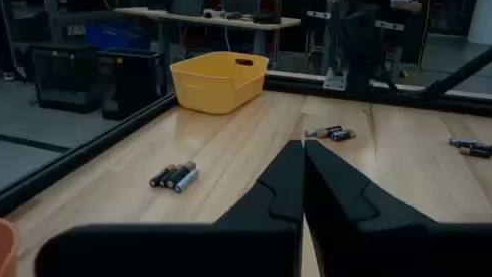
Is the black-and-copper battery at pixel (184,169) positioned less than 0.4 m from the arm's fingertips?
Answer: Yes
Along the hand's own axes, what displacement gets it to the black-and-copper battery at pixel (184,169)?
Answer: 0.121 m left; 0.171 m down; 0.262 m forward
